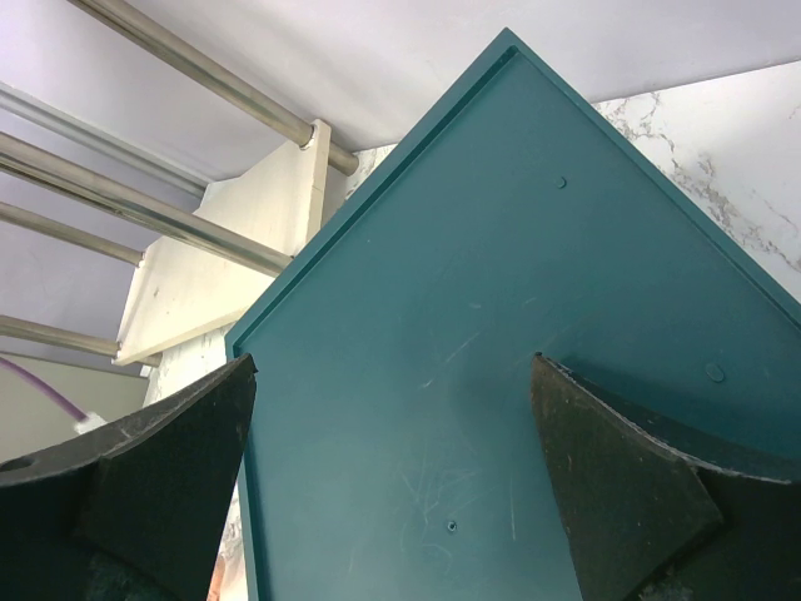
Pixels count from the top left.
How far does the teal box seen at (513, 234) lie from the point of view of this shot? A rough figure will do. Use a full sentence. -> From the viewpoint of this photo, the teal box is 18 centimetres away.
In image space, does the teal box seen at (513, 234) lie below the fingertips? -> No.
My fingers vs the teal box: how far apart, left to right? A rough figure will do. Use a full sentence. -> To be in line with the teal box, the fingertips should slide 4 centimetres right.
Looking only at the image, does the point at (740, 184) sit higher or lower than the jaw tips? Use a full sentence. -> The point at (740, 184) is higher in the image.
